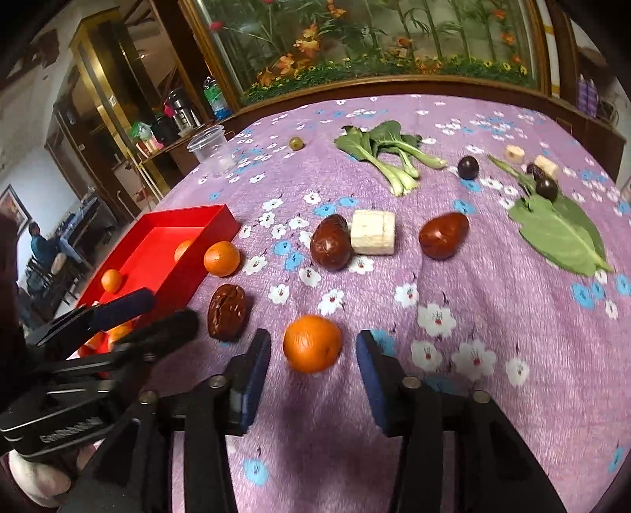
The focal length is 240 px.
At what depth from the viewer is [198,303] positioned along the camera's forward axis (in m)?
0.20

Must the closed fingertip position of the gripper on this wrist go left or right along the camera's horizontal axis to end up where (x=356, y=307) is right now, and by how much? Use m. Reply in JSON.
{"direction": "right", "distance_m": 0.028}

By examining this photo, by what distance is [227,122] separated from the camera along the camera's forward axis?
1.23 metres

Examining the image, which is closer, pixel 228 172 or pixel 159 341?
pixel 159 341

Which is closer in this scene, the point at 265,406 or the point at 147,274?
the point at 265,406

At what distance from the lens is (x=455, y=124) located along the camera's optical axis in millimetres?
300

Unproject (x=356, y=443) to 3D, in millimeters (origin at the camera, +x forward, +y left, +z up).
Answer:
(102, -23, -89)

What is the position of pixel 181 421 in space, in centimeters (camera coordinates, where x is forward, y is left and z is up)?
(6.2, 4.4, -5.1)

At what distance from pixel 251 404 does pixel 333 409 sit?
0.06m

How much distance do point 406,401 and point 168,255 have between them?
0.31 metres

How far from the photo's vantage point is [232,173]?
38.7cm

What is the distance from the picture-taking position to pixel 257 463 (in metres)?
0.10

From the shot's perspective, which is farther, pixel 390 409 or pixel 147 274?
pixel 147 274

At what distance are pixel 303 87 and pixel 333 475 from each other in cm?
143.7

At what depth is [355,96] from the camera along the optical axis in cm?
96.1

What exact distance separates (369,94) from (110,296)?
1.27m

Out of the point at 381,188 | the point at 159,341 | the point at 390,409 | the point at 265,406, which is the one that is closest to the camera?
the point at 390,409

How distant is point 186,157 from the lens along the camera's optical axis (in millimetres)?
1392

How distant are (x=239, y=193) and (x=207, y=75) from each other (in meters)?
1.52

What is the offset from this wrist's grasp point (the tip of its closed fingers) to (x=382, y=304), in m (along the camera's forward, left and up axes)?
(0.023, -0.045, 0.016)

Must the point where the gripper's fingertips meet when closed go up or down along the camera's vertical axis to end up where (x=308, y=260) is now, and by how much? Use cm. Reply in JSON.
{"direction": "up", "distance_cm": 4.6}

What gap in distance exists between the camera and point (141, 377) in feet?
0.25

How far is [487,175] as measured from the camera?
0.665 ft

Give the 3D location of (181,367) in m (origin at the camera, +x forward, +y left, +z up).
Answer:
(0.163, 0.104, -0.076)

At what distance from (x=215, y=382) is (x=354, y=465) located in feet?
0.28

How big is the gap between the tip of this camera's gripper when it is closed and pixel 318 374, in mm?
24

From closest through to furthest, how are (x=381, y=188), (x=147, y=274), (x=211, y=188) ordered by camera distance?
(x=381, y=188)
(x=147, y=274)
(x=211, y=188)
